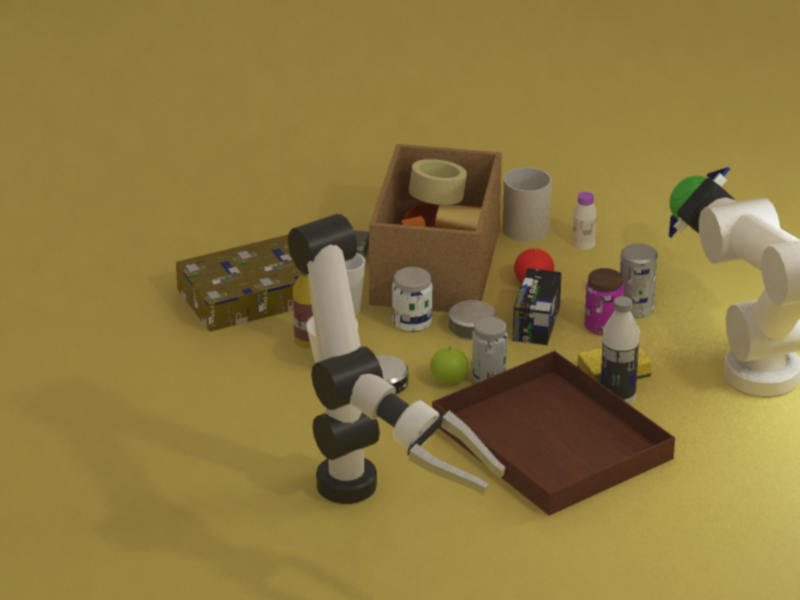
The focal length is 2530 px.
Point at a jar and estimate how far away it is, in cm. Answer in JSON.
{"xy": [488, 348], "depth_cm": 433.6}
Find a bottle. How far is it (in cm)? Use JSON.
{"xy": [621, 351], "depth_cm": 427.2}
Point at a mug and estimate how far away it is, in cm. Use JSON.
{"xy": [526, 204], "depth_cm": 474.5}
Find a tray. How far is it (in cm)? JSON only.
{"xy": [558, 431], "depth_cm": 426.9}
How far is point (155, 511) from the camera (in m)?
4.086
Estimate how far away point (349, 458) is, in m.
4.075
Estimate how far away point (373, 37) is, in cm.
550.4
